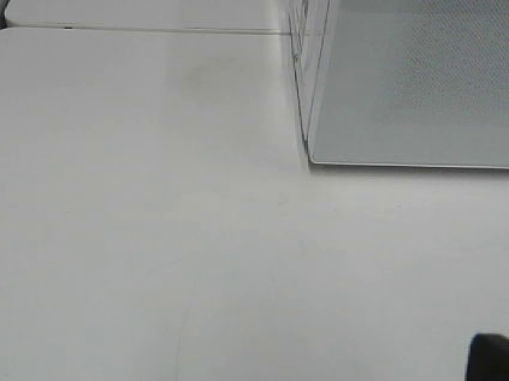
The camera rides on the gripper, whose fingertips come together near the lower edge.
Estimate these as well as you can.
Operator: Give me the in-plane correction for aiming the gripper at the microwave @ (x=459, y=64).
Robot: I'd say 186 mm to the right and 25 mm up.
Operator: In the approach direction, what's the distance between the fingertips and the microwave?
Robot: About 357 mm, forward only.
